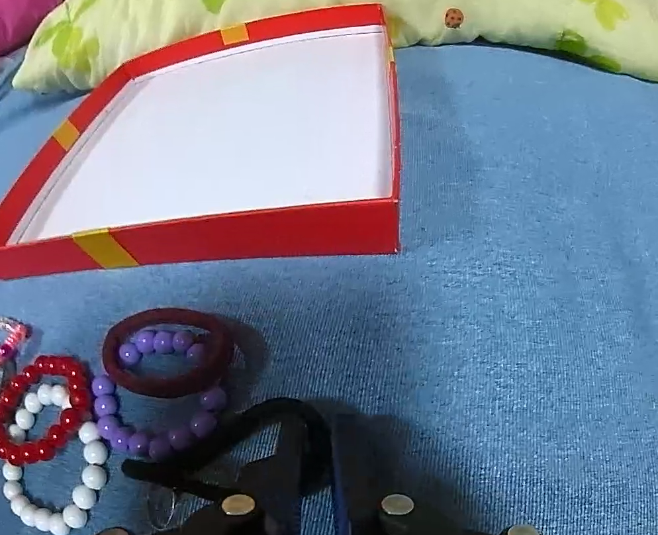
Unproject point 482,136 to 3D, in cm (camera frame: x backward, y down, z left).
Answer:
(-22.2, -8.0, -9.1)

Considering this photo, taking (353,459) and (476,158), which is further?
(476,158)

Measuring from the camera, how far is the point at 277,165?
21.5 centimetres

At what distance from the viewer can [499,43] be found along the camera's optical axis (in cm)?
31.7

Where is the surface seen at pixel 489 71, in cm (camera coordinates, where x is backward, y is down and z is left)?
(-28.0, -15.9, -12.7)

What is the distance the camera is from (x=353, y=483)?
0.275 ft

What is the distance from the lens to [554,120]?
232 millimetres

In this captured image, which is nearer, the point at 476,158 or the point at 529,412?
the point at 529,412

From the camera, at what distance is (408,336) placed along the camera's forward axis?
0.145m

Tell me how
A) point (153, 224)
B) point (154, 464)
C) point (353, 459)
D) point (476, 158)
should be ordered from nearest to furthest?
point (353, 459)
point (154, 464)
point (153, 224)
point (476, 158)

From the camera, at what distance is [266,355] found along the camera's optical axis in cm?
14.8

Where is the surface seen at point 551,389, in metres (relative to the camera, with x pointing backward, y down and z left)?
(-0.124, 0.041, -0.079)

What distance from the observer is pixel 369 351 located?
14.4 cm

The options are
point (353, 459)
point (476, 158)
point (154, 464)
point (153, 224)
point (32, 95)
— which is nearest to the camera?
point (353, 459)

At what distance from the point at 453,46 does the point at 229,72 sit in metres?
0.197

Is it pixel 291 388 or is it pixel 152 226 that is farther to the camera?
pixel 152 226

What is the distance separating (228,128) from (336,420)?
0.662 ft

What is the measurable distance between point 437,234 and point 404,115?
0.106m

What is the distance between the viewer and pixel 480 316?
0.482 feet

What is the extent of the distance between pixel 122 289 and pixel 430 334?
0.472 feet

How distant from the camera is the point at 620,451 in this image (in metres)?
0.104

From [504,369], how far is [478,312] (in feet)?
0.083

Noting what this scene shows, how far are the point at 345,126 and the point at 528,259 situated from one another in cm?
12.7
